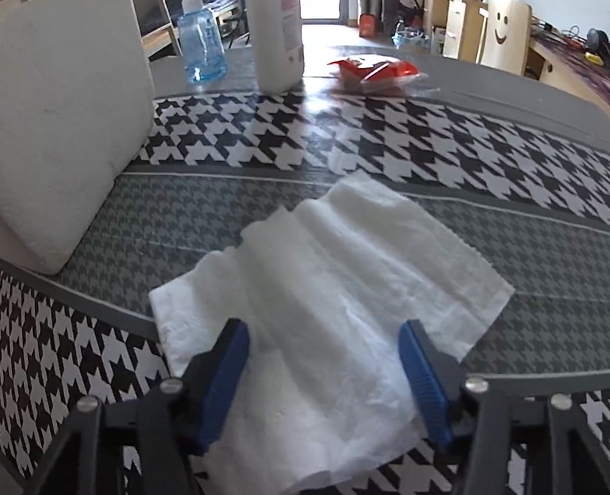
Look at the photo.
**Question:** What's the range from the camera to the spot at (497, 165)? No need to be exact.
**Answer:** 19 cm

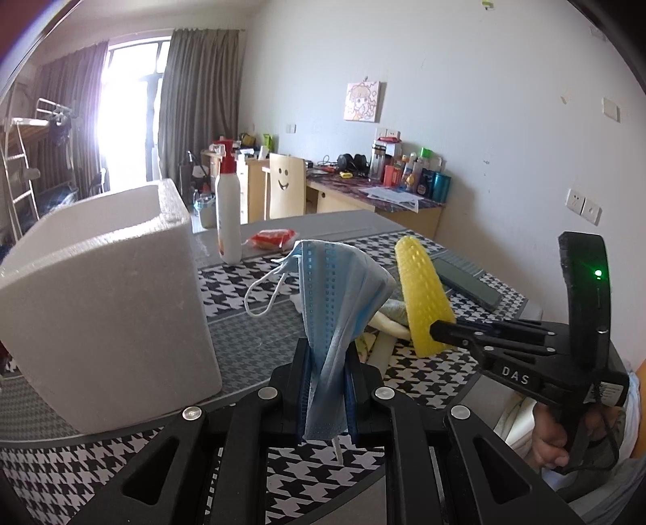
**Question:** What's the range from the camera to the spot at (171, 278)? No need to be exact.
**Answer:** 12 cm

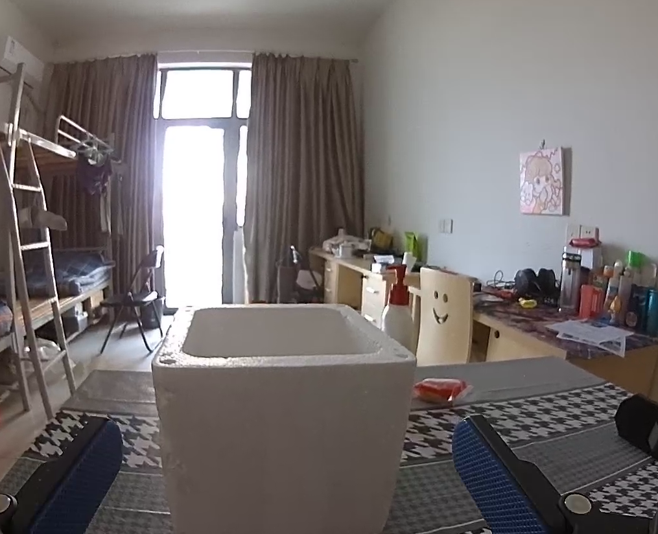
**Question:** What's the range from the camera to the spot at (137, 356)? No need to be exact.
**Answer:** 262 cm

